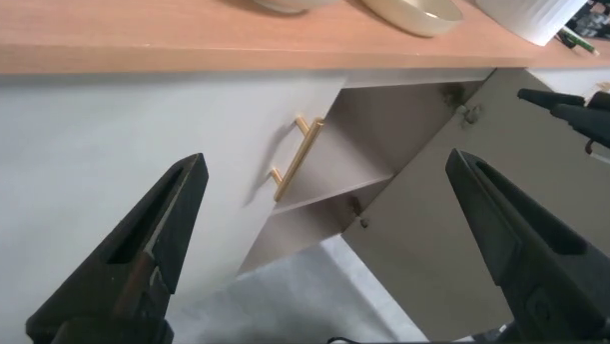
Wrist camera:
Q1. Camera distance of the spot at 242,326? Roughly is fine. Tell me briefly.
A1. It's 82 cm away.

Q2. camera to the spot at 307,327 distance pls
Roughly is fine. Tell me briefly.
A2. The depth is 89 cm.

Q3. So how far away from us is the spot at 392,337 in this picture? Roughly is fine. Tell me briefly.
A3. It's about 98 cm away.

